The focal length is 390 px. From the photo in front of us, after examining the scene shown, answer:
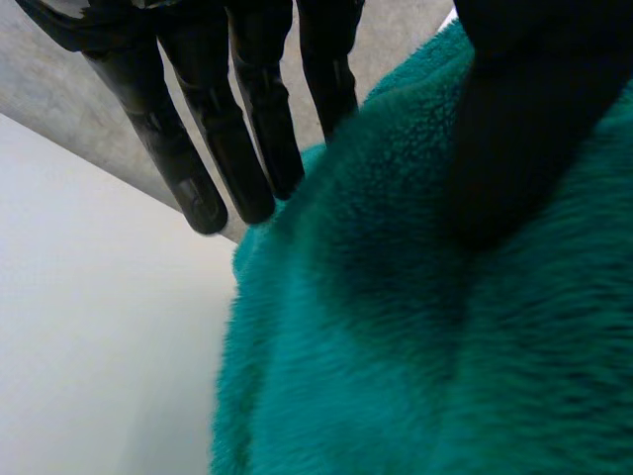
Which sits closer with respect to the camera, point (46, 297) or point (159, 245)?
point (46, 297)

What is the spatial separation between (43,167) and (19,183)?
0.038 metres

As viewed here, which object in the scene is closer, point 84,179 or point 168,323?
point 168,323

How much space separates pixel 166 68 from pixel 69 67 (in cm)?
10.9

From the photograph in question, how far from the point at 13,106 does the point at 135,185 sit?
0.156 meters

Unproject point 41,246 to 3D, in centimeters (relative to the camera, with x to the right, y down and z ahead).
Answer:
(-24.1, 0.5, 33.6)

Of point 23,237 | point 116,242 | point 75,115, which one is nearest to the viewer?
point 23,237

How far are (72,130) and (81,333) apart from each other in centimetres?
30.0

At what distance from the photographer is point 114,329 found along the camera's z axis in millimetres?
313

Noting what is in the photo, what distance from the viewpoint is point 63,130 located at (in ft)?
1.546

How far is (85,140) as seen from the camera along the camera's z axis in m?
0.479

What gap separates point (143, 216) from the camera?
1.476 ft

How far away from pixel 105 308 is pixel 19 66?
0.326 metres

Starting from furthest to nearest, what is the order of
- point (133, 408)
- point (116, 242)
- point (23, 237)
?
1. point (116, 242)
2. point (23, 237)
3. point (133, 408)

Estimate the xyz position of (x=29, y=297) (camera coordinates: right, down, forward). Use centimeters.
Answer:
(-22.1, 4.3, 29.5)

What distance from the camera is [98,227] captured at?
1.304 ft

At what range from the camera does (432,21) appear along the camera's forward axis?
1.689ft

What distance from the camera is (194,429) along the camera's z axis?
30.1 centimetres

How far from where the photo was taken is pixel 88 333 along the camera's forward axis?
296mm

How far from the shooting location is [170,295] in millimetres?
388

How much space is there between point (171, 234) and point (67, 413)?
0.235 metres

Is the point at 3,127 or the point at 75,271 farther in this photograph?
the point at 3,127

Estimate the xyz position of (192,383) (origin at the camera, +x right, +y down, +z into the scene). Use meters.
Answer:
(-0.106, 0.121, 0.327)
